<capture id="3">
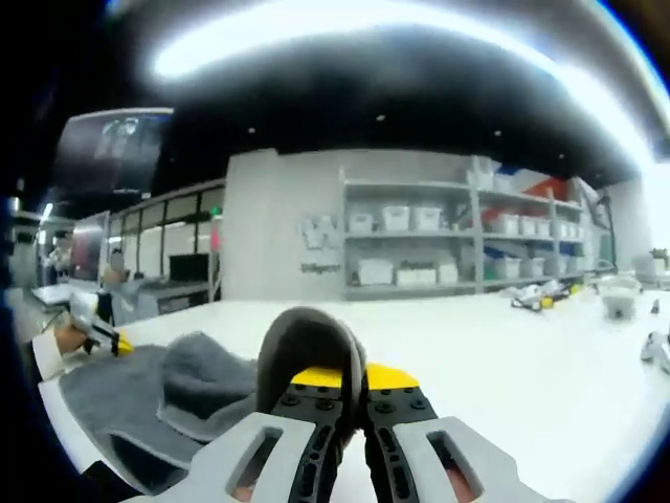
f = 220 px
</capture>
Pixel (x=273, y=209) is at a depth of 2.78 m.
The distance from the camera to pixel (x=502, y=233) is 2.30 m.
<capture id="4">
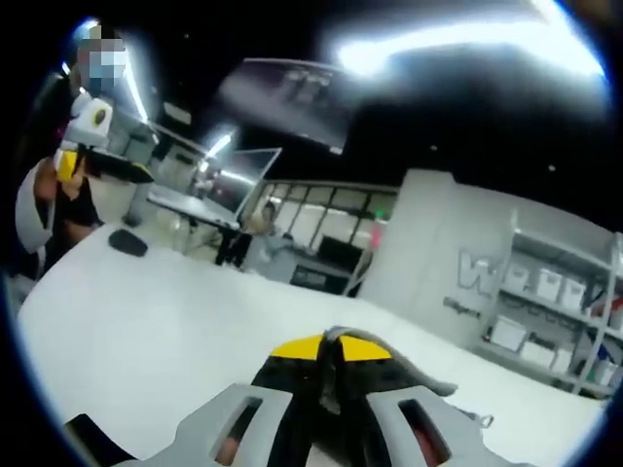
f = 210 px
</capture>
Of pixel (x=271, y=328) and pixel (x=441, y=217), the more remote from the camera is pixel (x=441, y=217).
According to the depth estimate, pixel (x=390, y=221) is 2.92 m from the camera.
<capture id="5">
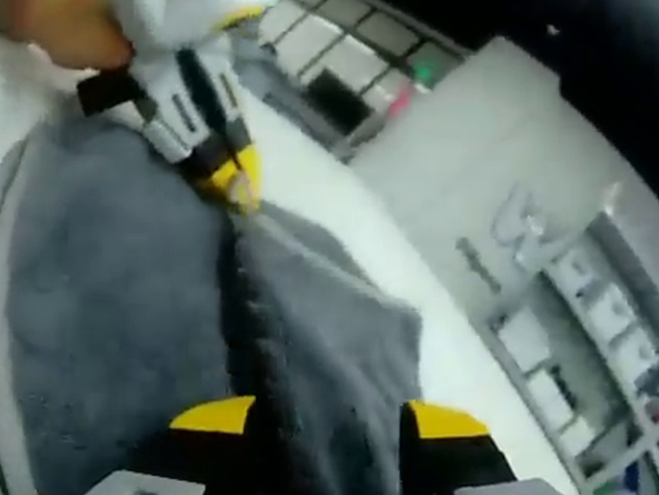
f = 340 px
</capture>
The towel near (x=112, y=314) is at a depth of 0.10 m.
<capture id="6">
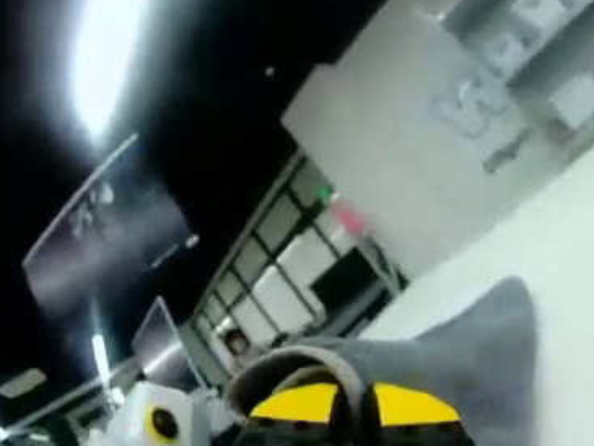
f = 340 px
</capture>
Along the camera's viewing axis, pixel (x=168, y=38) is 2.05 m out.
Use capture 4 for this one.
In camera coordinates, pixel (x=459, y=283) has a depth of 2.16 m.
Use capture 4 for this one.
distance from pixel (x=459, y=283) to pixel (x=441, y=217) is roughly 0.94 m
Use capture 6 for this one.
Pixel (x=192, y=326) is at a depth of 6.52 m.
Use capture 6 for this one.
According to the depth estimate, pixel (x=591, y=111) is 1.50 m from the camera.
